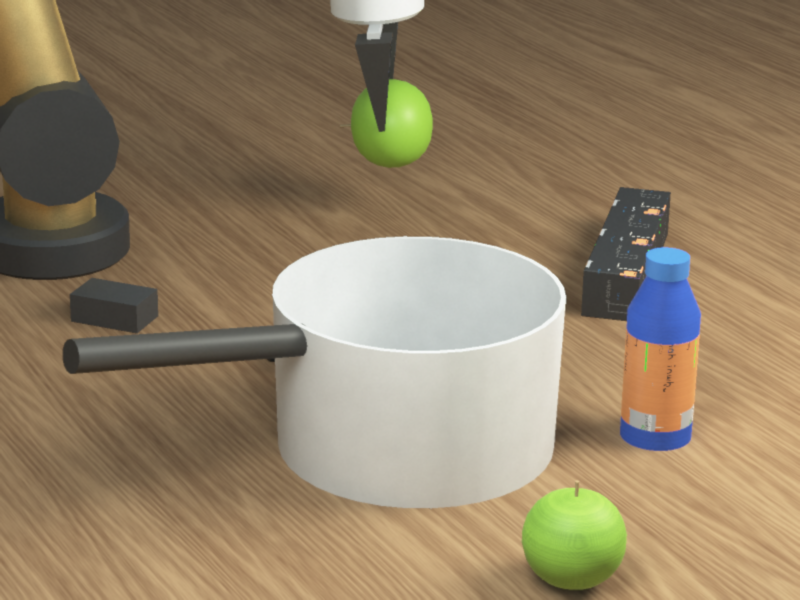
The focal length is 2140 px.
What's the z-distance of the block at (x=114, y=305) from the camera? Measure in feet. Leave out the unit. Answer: 5.5
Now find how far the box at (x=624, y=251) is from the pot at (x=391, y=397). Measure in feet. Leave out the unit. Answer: 1.3
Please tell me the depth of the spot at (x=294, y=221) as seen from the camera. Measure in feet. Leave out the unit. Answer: 6.2
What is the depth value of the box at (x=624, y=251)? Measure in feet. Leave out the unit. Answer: 5.7
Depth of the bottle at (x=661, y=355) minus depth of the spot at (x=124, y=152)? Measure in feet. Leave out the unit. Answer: -1.9
